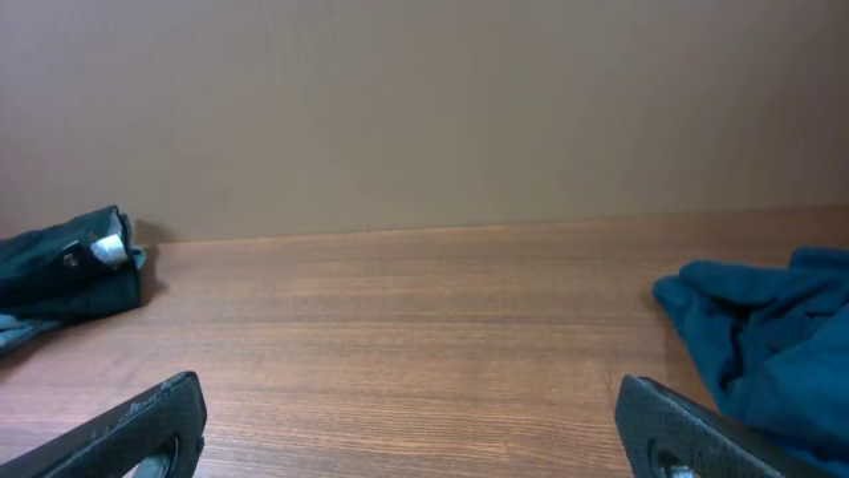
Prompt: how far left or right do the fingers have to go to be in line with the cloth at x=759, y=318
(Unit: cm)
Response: right by 24.5 centimetres

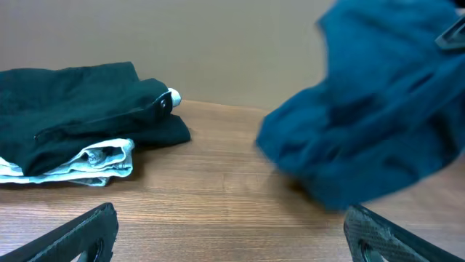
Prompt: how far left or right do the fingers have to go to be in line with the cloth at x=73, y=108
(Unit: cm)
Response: left by 22.0 centimetres

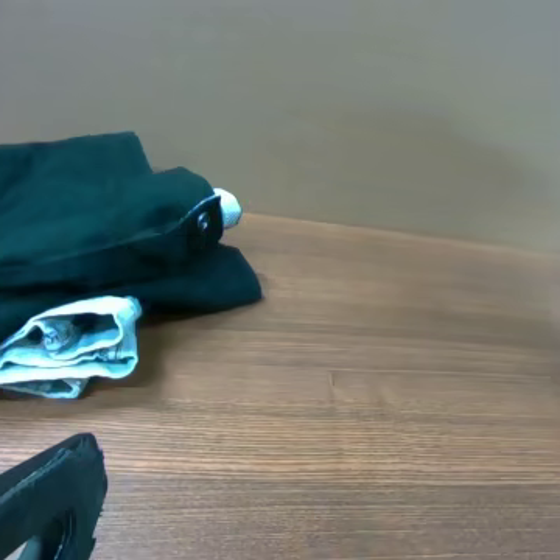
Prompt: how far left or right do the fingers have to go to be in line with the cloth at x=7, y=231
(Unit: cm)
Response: left by 22.4 centimetres

